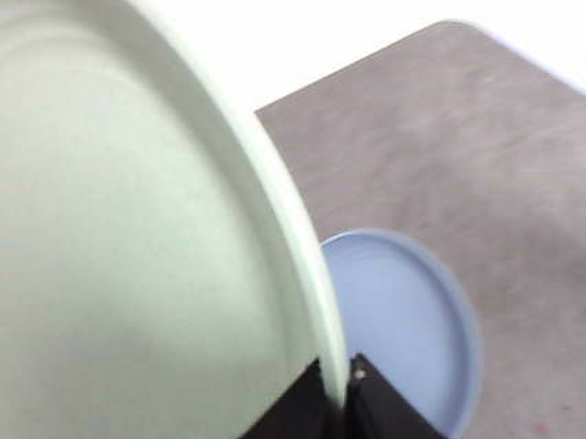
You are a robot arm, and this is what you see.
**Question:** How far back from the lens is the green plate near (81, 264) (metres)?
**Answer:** 0.18 metres

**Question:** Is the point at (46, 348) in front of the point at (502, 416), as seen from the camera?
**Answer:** yes

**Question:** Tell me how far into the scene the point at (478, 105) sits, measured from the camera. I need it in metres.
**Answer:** 0.90 metres

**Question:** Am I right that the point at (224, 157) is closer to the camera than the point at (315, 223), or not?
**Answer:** yes

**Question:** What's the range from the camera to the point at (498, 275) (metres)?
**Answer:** 0.70 metres

